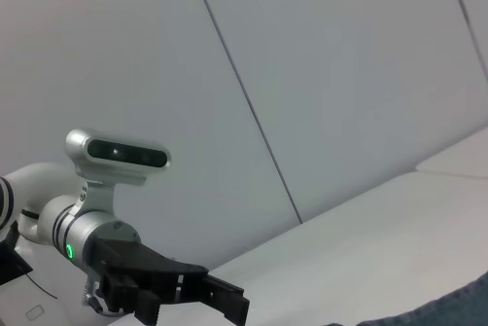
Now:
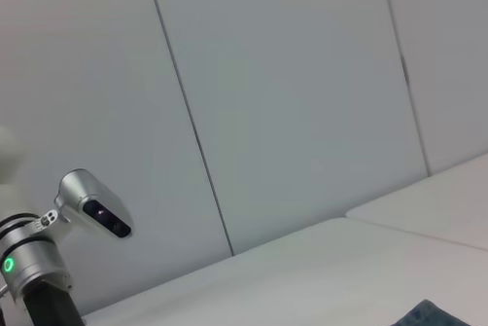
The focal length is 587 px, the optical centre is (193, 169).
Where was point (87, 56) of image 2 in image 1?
[131, 41]
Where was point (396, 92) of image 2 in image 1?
[455, 35]
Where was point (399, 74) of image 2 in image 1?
[456, 15]
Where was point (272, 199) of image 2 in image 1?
[335, 161]
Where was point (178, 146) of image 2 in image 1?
[232, 119]
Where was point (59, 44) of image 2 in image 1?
[103, 32]
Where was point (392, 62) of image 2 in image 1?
[448, 3]
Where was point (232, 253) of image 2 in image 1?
[300, 221]
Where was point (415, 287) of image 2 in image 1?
out of view
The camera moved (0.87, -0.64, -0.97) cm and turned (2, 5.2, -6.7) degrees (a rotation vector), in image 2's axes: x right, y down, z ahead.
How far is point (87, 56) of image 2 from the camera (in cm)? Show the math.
In image 1: (131, 41)
Lens distortion: small
With the camera's turn undone = (131, 41) rotated by (-2, -5.2, 6.7) degrees = (92, 51)
Disparity in x = 92 - 87 = 5 px, too small to triangulate
Depth by eye ~ 86.3 cm
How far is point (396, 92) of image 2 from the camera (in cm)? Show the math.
In image 1: (455, 35)
Lens distortion: small
With the camera's turn undone = (455, 35) rotated by (-2, -5.2, 6.7) degrees = (404, 88)
Disparity in x = 404 - 396 = 8 px, too small to triangulate
Depth by eye ~ 101.1 cm
